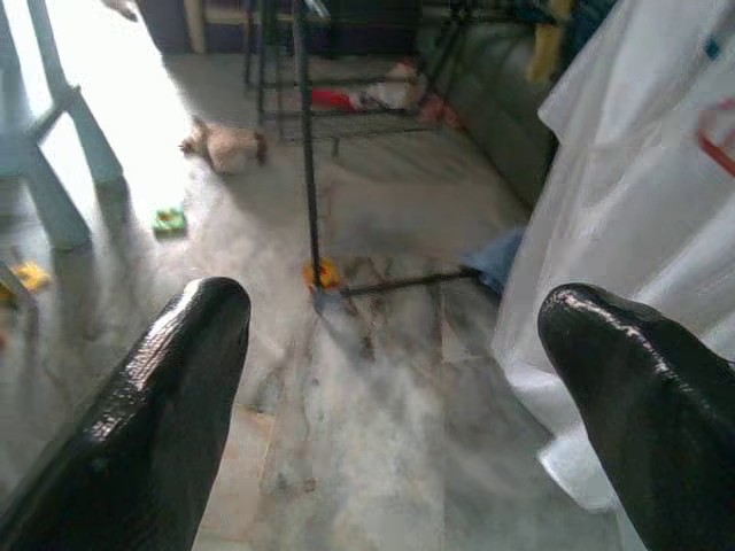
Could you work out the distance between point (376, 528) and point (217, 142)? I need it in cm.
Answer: The distance is about 99.1 centimeters.
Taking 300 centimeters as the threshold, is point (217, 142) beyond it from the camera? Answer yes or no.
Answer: no
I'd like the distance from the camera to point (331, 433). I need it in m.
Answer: It's roughly 0.823 meters from the lens.
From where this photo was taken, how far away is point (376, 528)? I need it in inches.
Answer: Estimated at 28.9 inches.
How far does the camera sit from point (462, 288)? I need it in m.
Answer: 1.088 meters from the camera.
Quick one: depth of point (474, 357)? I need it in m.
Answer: 0.965 meters, roughly.
